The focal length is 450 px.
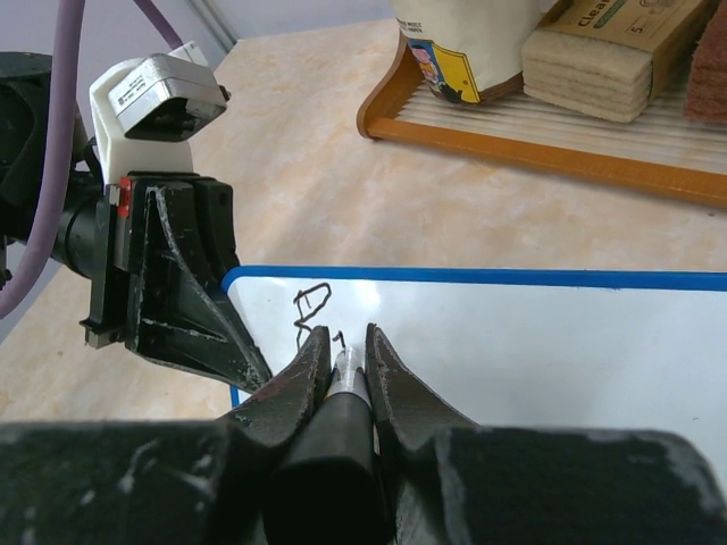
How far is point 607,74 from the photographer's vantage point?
321mm

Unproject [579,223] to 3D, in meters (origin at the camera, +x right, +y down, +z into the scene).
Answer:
(0.165, -0.041, 0.337)

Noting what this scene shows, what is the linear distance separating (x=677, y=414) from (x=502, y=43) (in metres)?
0.326

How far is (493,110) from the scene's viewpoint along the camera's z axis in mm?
427

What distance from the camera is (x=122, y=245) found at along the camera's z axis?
0.229 meters

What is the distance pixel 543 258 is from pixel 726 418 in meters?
0.202

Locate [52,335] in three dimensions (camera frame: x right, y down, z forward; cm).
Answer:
(-39.8, 7.6, 56.4)

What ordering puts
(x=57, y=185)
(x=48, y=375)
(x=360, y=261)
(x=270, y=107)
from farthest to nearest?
(x=270, y=107)
(x=48, y=375)
(x=360, y=261)
(x=57, y=185)

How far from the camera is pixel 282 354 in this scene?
0.236 metres

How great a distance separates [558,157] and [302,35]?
514mm

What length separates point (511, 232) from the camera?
1.175ft

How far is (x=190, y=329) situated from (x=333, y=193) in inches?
10.41

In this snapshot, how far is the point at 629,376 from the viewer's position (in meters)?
0.156

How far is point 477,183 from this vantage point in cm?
39.8

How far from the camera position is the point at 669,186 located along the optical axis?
30.0 centimetres

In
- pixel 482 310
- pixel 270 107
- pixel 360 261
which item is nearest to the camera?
pixel 482 310

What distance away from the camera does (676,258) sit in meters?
0.295

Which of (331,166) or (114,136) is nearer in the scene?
(114,136)

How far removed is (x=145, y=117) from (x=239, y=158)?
1.289ft

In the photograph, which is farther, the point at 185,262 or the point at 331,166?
the point at 331,166

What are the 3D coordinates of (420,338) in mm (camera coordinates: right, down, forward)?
(25, 27, 194)

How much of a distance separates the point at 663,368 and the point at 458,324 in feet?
0.239
